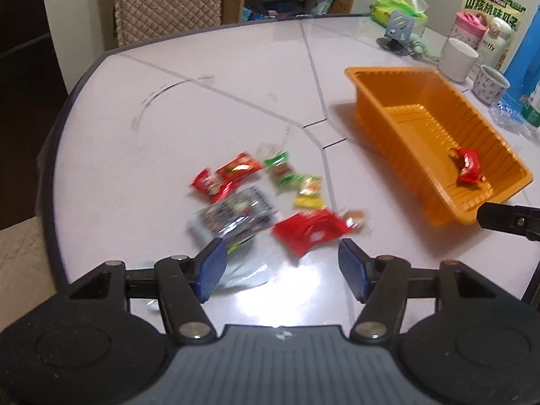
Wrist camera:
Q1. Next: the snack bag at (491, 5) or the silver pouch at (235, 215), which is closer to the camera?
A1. the silver pouch

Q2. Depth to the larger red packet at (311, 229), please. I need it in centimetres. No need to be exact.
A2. 28 centimetres

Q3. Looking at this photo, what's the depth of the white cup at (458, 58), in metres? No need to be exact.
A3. 0.57 metres

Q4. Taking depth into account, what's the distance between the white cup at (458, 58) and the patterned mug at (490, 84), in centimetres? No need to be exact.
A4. 10 centimetres

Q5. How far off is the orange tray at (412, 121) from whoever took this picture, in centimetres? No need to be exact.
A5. 47 centimetres

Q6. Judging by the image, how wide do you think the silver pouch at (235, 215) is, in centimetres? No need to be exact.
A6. 5 centimetres

